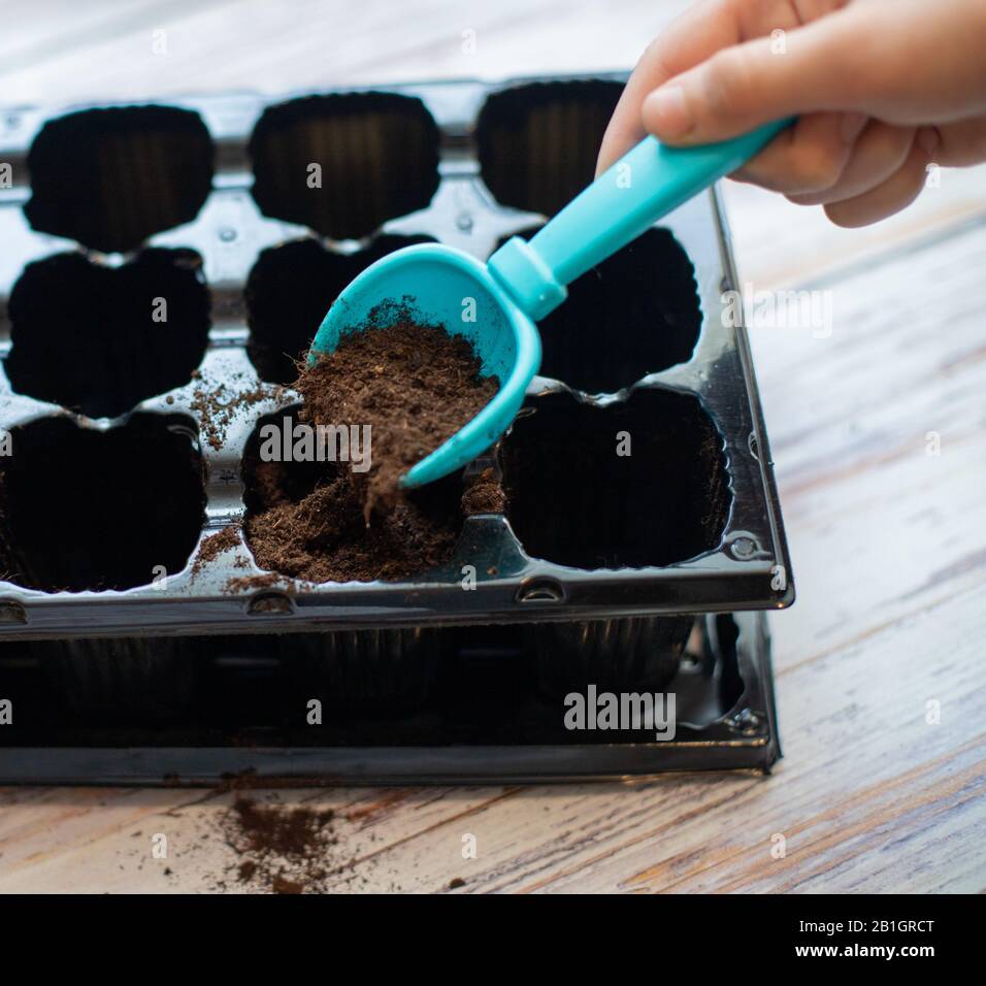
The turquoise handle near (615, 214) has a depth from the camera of 13 inches.
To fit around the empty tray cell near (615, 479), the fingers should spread 2 inches.
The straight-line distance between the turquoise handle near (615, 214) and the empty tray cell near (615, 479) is 3 inches.
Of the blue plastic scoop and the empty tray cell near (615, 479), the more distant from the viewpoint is the empty tray cell.
